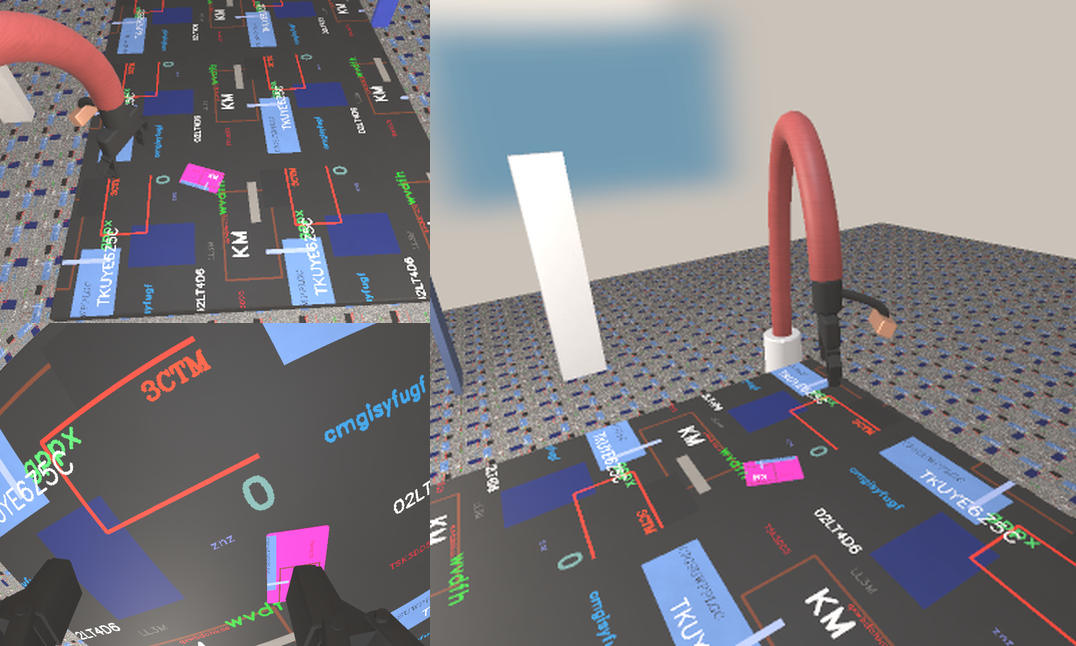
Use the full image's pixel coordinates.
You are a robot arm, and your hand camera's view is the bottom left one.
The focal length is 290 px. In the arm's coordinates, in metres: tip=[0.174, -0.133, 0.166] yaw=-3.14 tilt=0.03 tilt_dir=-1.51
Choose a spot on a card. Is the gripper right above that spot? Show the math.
Card: pixel (292, 554)
Spot straight below the gripper: (195, 461)
Error right in the image ≈ 0.081 m
Error up in the image ≈ -0.083 m
Image right, in the arm's axes = (cos(yaw), sin(yaw)) = (cos(-3.14), sin(-3.14)) = (-1.000, -0.002)
Image up, in the arm's axes = (-sin(yaw), cos(yaw)) = (0.002, -1.000)
Move = error right × image right + error up × image up = 0.081 × (-1.000, -0.002) + (-0.083) × (0.002, -1.000) = (-0.081, 0.083) m
Goal = tip + move = (0.174, -0.133) + (-0.081, 0.083) = (0.093, -0.050) m
Length of the move = √((-0.081)² + 0.083²) = 0.116 m
Lined up (within 0.02 m)? 0.116 ≥ 0.02, so no
